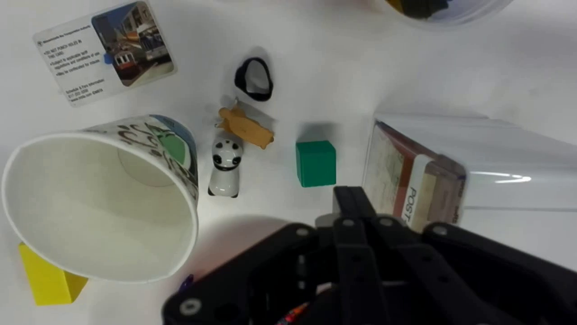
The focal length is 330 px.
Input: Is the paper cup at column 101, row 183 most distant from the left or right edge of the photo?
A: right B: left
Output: A
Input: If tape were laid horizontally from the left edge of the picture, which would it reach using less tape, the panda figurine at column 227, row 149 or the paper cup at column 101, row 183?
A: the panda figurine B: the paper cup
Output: B
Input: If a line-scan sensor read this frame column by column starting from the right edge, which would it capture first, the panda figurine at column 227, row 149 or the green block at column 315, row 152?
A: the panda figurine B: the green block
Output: B
